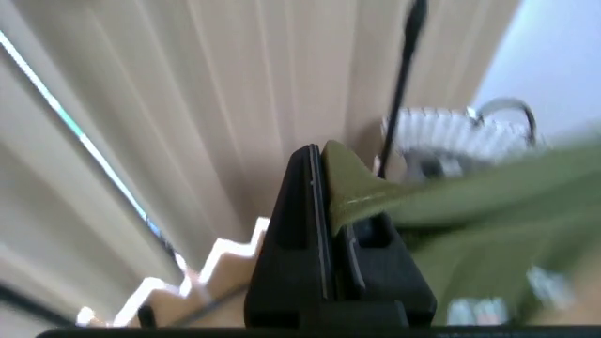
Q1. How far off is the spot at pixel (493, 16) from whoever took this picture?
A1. 105.7 centimetres

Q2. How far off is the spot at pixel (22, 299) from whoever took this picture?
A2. 45.4 centimetres

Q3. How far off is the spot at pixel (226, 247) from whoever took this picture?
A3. 111.9 centimetres

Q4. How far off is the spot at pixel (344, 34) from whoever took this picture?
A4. 74.2 centimetres

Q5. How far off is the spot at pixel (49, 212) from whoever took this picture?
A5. 67.8 centimetres

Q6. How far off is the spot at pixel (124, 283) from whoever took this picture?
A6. 95.9 centimetres

